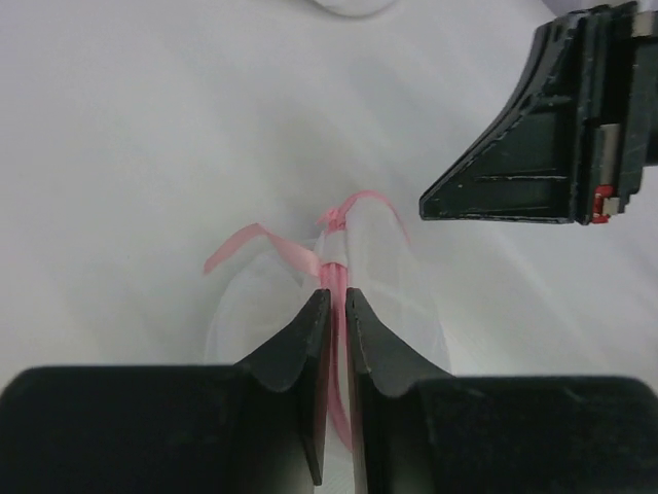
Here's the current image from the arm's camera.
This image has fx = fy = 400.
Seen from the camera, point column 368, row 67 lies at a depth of 41.1 centimeters.
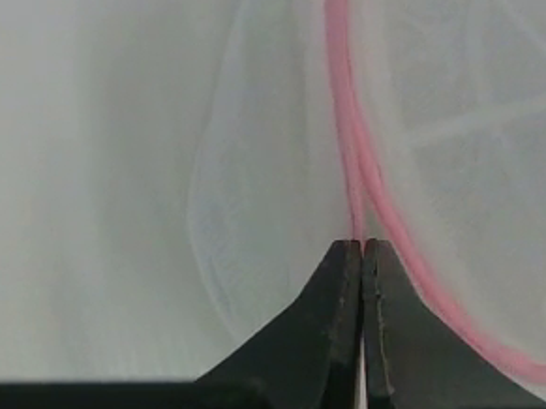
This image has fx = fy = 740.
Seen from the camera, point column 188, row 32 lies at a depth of 28.8 centimeters.
